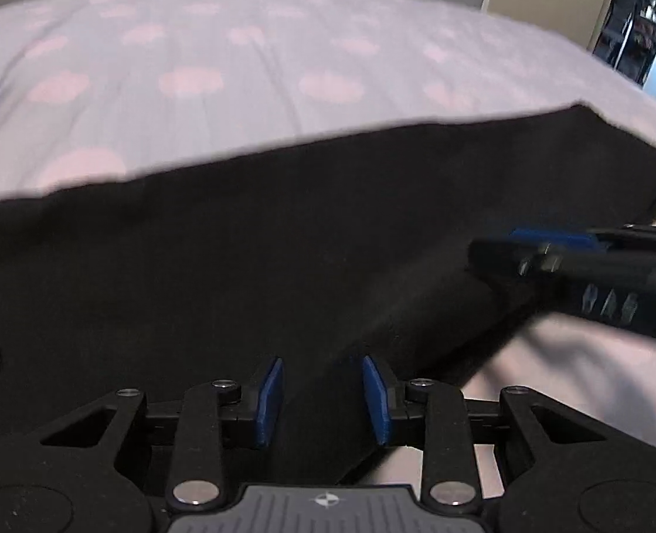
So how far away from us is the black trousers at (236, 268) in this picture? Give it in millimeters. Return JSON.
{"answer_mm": 218}
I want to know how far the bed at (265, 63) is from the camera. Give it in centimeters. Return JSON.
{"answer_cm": 44.0}
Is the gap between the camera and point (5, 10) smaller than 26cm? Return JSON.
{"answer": false}
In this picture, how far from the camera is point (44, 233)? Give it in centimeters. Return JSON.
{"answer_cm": 20.1}
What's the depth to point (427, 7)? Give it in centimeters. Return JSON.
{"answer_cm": 85.8}
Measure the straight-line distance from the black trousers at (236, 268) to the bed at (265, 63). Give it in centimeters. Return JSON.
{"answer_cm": 31.6}
